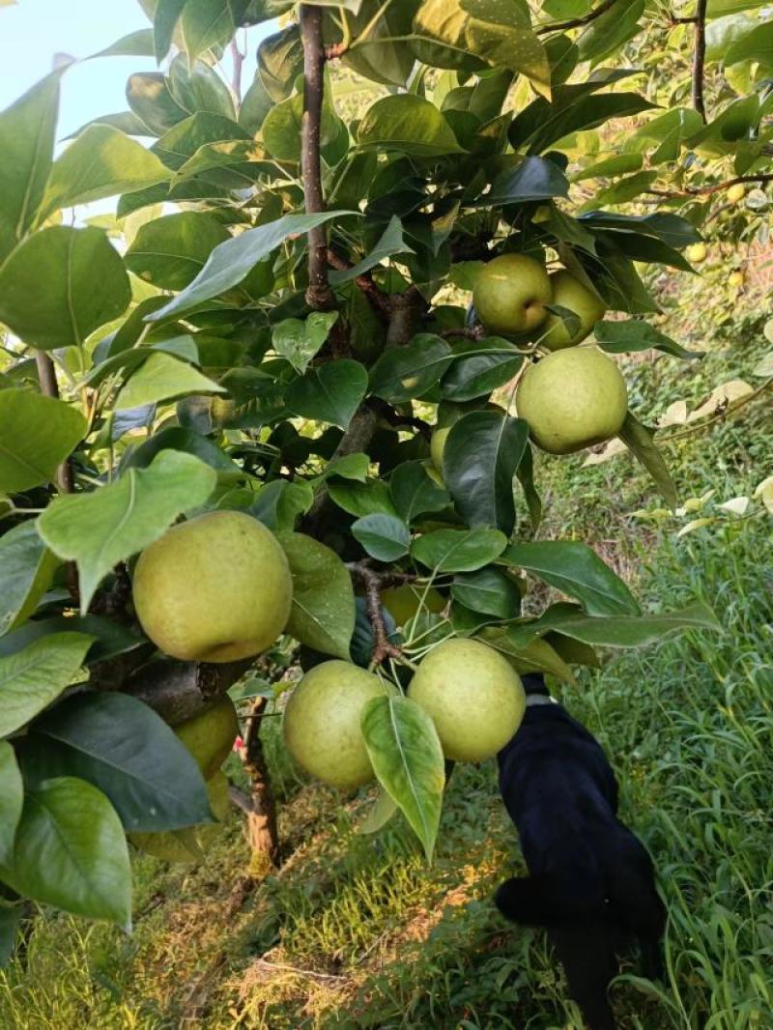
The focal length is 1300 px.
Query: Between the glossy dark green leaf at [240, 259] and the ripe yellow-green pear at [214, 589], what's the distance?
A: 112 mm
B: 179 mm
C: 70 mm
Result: B: 179 mm
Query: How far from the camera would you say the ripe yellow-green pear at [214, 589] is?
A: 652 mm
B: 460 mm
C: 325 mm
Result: A: 652 mm
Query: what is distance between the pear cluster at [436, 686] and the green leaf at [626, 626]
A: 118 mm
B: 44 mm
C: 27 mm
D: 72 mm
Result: A: 118 mm
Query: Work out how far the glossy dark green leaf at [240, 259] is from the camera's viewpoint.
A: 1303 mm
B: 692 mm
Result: B: 692 mm
